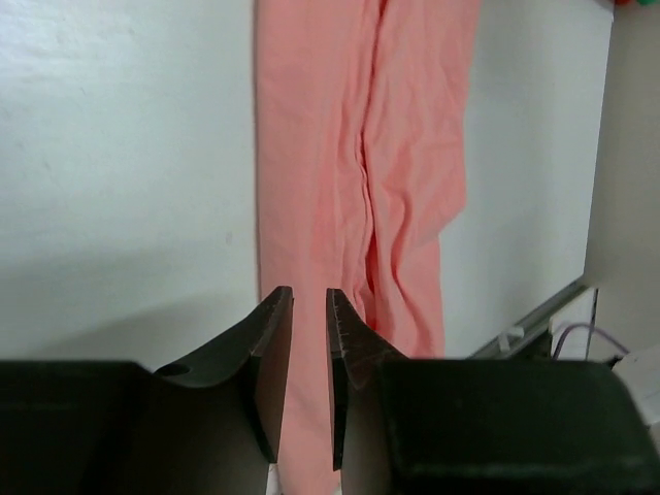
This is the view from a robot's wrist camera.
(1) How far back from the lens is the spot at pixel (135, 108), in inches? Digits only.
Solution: 7.8
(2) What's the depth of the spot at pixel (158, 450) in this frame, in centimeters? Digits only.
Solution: 4.0
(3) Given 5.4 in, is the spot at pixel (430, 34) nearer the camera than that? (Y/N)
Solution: N.
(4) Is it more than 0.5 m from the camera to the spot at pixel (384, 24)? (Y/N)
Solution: N.
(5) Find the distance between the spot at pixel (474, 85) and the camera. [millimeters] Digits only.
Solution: 387
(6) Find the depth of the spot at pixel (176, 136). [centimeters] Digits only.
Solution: 21.3
